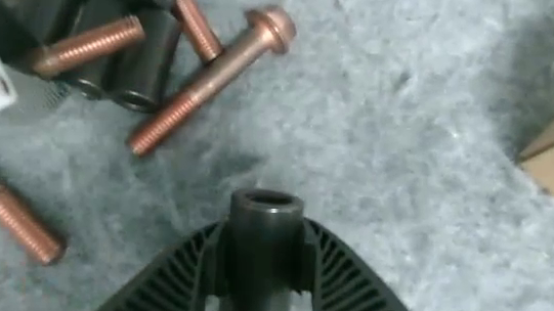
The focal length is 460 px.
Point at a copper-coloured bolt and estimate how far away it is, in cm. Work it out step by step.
Location: (58, 57)
Edge pixels: (31, 68), (140, 25)
Size in the image = √((140 − 31)² + (68 − 25)²) = 117 px
Physical size ≈ 3.6 cm
Depth = focal length × physical size ÷ size in the image = 460 × 3.6 ÷ 117 = 14.2 cm
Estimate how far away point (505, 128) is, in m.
0.18
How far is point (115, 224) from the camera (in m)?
0.15
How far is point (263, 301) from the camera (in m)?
0.12
